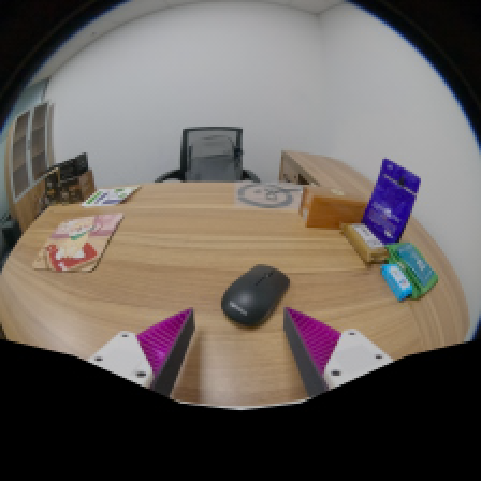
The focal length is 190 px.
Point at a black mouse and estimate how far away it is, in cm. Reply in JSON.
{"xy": [252, 299], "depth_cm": 21.2}
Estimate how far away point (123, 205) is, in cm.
45.3
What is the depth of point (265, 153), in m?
1.583
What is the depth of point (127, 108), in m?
1.187
